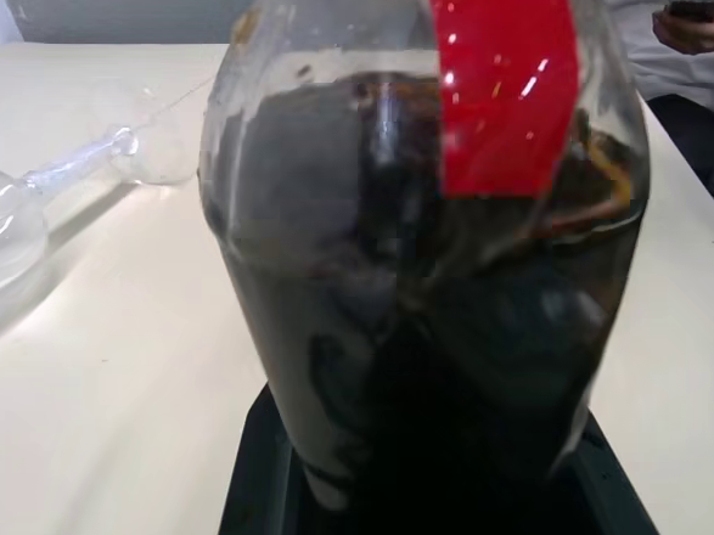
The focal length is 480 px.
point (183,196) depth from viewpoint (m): 0.31
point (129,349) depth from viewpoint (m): 0.21
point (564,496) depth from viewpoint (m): 0.06
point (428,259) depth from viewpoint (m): 0.07
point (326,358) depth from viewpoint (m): 0.07
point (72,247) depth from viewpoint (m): 0.26
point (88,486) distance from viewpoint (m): 0.16
